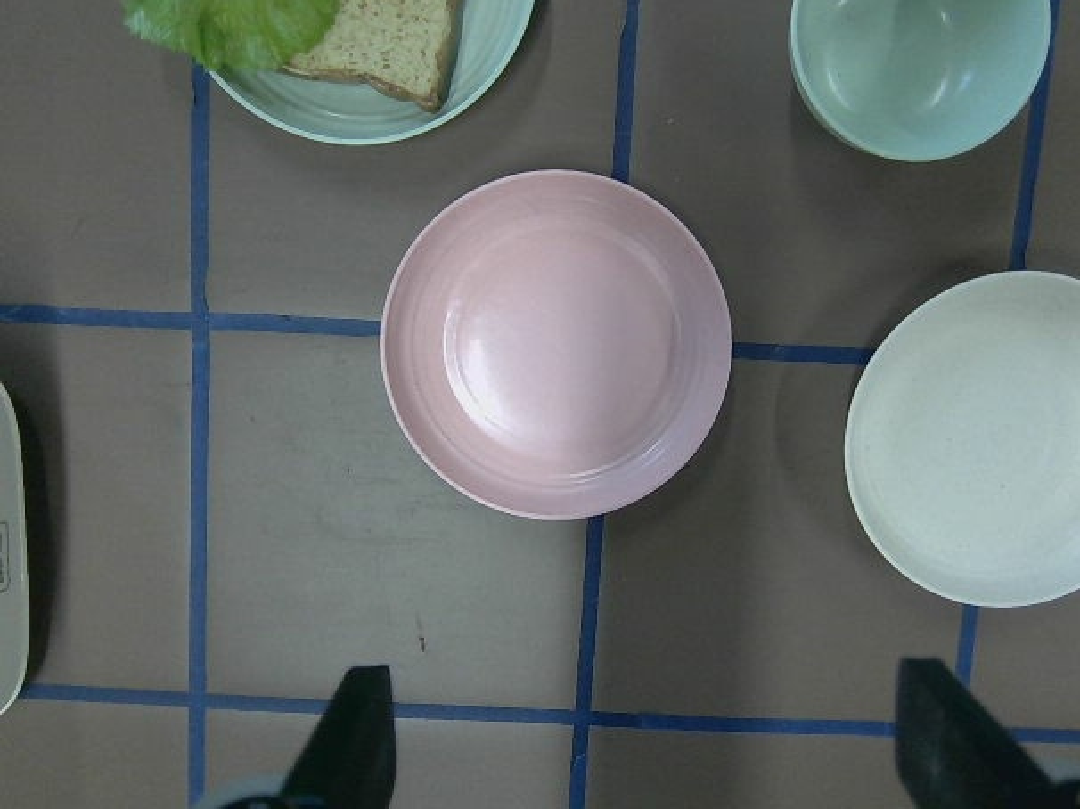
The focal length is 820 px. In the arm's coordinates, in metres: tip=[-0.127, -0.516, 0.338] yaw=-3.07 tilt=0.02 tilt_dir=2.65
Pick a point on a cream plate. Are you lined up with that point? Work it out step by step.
Cream plate: pixel (991, 451)
Spot straight below the gripper: (585, 414)
Offset right in the image ≈ 0.247 m
Offset up in the image ≈ -0.026 m
Image right, in the arm's axes = (cos(yaw), sin(yaw)) = (cos(-3.07), sin(-3.07)) = (-0.997, -0.072)
Image up, in the arm's axes = (-sin(yaw), cos(yaw)) = (0.072, -0.997)
Move = offset right × image right + offset up × image up = 0.247 × (-0.997, -0.072) + (-0.026) × (0.072, -0.997) = (-0.248, 0.008) m
Goal = tip + move = (-0.127, -0.516) + (-0.248, 0.008) = (-0.375, -0.508) m
Distance to move = √((-0.248)² + 0.008²) = 0.248 m
Lined up (within 0.02 m)? 0.248 ≥ 0.02, so no
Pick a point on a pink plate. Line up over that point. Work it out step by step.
Pink plate: pixel (556, 341)
Spot straight below the gripper: (585, 414)
Offset right in the image ≈ -0.017 m
Offset up in the image ≈ 0.043 m
Image right, in the arm's axes = (cos(yaw), sin(yaw)) = (cos(-3.07), sin(-3.07)) = (-0.997, -0.072)
Image up, in the arm's axes = (-sin(yaw), cos(yaw)) = (0.072, -0.997)
Move = offset right × image right + offset up × image up = -0.017 × (-0.997, -0.072) + 0.043 × (0.072, -0.997) = (0.020, -0.042) m
Goal = tip + move = (-0.127, -0.516) + (0.020, -0.042) = (-0.107, -0.558) m
Distance to move = √(0.020² + (-0.042)²) = 0.047 m
Lined up already (within 0.02 m)? 0.047 ≥ 0.02, so no
